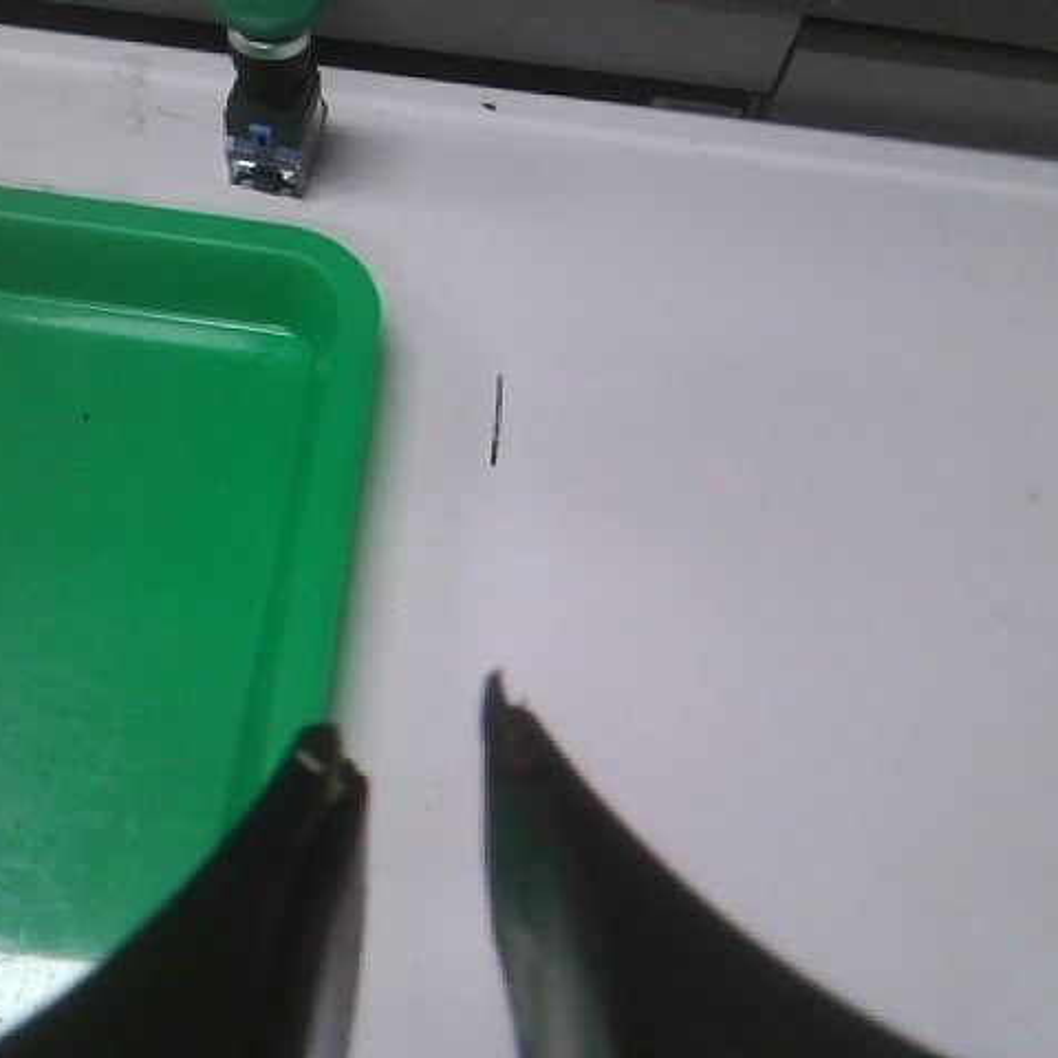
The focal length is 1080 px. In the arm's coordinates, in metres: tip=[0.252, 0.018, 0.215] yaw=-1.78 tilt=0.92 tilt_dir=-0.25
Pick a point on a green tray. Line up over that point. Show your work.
Green tray: at (34, 441)
Where the gripper would land: (391, 1033)
Error right in the image ≈ -0.116 m
Error up in the image ≈ 0.175 m
Image right, in the arm's axes = (cos(yaw), sin(yaw)) = (cos(-1.78), sin(-1.78)) = (-0.208, -0.978)
Image up, in the arm's axes = (-sin(yaw), cos(yaw)) = (0.978, -0.208)
Move = error right × image right + error up × image up = -0.116 × (-0.208, -0.978) + 0.175 × (0.978, -0.208) = (0.195, 0.077) m
Target = tip + move = (0.252, 0.018) + (0.195, 0.077) = (0.447, 0.095) m
Distance to move = √(0.195² + 0.077²) = 0.210 m
Lined up to begin with (within 0.02 m)? 0.210 ≥ 0.02, so no
